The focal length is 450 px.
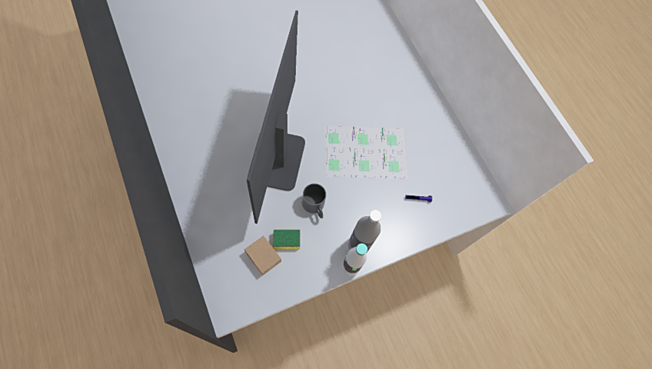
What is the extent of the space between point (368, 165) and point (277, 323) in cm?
86.3

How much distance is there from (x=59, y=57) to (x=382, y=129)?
1879mm

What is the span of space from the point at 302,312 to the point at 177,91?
108.6 centimetres

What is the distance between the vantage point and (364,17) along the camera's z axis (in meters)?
1.92

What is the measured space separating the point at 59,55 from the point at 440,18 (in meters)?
2.03

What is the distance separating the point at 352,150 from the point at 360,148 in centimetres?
3.0

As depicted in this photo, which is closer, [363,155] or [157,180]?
[157,180]

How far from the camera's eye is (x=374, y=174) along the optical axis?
163.4 cm

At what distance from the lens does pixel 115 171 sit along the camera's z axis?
2.23 m

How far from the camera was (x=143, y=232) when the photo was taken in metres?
0.90

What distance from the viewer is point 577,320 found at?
2.14m

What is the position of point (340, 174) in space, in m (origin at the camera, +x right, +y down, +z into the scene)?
(0.054, -0.037, 1.624)

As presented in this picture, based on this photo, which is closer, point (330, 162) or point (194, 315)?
point (194, 315)

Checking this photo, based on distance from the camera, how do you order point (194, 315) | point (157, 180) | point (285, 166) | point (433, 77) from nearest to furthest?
point (194, 315), point (157, 180), point (285, 166), point (433, 77)

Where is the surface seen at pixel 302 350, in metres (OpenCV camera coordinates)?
(-0.103, 0.725, 1.984)

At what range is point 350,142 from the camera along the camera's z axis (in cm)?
167.7

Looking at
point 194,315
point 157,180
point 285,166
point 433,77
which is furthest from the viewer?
point 433,77

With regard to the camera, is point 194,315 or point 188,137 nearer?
point 194,315

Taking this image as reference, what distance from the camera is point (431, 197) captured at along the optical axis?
159.2 centimetres

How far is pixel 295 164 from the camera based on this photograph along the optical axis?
63.47 inches

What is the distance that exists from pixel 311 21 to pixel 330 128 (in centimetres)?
51.0

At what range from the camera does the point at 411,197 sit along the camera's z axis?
5.223 feet

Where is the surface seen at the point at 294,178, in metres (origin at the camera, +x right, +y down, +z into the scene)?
(-0.109, -0.020, 1.591)
